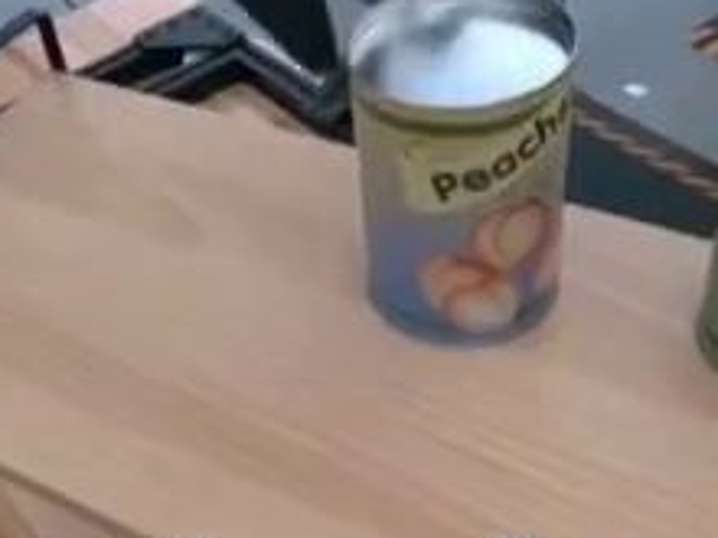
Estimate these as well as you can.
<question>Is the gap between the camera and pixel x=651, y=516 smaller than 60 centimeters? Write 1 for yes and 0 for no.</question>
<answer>1</answer>
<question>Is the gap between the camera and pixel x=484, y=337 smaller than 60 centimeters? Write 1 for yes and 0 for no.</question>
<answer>1</answer>
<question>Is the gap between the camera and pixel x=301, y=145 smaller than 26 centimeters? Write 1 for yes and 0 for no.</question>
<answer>0</answer>
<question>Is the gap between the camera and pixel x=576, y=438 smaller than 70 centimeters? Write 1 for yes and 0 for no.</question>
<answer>1</answer>
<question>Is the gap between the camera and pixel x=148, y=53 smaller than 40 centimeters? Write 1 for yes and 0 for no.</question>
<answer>0</answer>
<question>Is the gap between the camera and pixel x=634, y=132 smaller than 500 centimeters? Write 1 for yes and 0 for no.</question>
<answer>1</answer>
